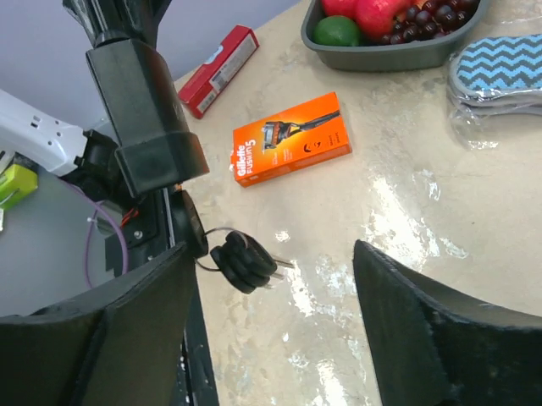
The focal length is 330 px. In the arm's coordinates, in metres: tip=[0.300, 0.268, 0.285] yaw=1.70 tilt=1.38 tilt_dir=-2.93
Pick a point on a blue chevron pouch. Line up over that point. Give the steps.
Blue chevron pouch: pixel (495, 72)
Where the gripper would land: (370, 327)
Error right in the image ~ 0.183 m
Error up in the image ~ 0.252 m
Image right, in the arm's axes = (cos(yaw), sin(yaw)) = (cos(1.70), sin(1.70)) = (-0.129, 0.992)
Image up, in the arm's axes = (-sin(yaw), cos(yaw)) = (-0.992, -0.129)
Move = error right * image right + error up * image up = 0.183 * (-0.129, 0.992) + 0.252 * (-0.992, -0.129) = (-0.274, 0.149) m
Target = tip + move = (0.300, 0.268) + (-0.274, 0.149) = (0.026, 0.417) m
Length of the move = sqrt((-0.274)**2 + 0.149**2) = 0.312 m
Already lined up (within 0.02 m)? 0.312 >= 0.02, so no
